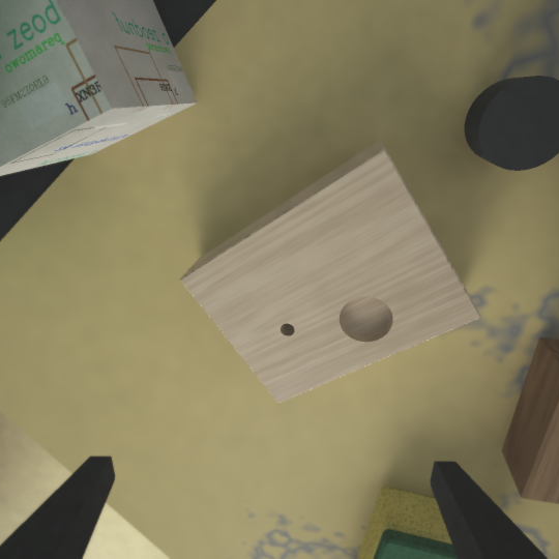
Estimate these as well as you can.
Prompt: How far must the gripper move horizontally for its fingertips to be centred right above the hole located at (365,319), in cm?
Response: 3.5 cm

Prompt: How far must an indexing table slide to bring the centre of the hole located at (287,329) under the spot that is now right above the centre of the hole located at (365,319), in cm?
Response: 2.6 cm

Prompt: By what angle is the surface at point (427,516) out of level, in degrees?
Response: 90 degrees

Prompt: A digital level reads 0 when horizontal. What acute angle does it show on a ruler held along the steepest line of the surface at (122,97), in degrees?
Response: 90 degrees

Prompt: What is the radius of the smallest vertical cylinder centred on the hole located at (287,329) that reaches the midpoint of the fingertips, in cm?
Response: 1.9 cm

